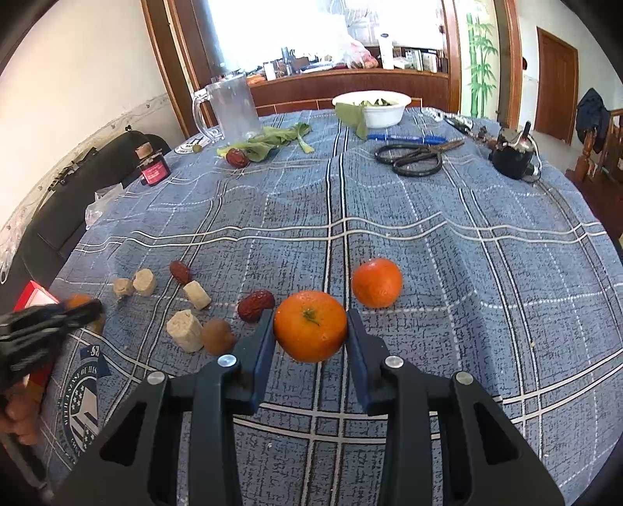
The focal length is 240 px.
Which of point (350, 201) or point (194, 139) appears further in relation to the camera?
point (194, 139)

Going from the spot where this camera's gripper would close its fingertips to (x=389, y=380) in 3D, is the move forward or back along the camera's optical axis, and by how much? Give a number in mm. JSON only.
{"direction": "back", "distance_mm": 59}

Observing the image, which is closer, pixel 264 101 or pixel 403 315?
pixel 403 315

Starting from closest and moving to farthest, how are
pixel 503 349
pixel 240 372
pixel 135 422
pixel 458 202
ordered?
1. pixel 135 422
2. pixel 240 372
3. pixel 503 349
4. pixel 458 202

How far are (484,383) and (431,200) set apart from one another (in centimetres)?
17.3

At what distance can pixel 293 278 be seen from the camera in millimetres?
185

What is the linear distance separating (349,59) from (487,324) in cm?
93.8

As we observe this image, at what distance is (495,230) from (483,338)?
0.392 ft

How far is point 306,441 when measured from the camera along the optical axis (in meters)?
0.106

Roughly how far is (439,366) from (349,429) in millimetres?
65

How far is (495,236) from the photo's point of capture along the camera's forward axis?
17.4 centimetres

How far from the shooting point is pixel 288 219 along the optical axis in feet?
0.785

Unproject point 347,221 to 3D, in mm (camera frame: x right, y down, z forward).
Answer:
(35, -31, 210)

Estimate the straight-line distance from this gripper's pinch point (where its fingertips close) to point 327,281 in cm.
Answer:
5.6

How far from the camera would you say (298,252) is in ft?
0.673

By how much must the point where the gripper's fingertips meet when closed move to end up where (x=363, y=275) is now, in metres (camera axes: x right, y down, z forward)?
(0.034, -0.025, 0.019)

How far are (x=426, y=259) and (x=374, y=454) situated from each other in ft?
0.481

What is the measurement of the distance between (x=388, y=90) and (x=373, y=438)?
93.3cm

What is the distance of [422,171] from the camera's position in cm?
25.5

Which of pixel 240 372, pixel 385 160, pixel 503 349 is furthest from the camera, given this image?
pixel 385 160

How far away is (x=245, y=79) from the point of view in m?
0.338

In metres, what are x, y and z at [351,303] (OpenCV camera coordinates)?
(0.030, 0.033, 0.165)

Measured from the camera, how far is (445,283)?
155mm

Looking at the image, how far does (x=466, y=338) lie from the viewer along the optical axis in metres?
0.123

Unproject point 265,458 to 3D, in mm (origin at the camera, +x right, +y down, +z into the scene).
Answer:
(-25, 116, 100)

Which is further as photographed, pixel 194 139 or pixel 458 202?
pixel 194 139

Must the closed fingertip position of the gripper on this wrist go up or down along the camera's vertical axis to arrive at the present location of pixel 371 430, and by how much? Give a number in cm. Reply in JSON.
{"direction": "down", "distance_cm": 5.9}
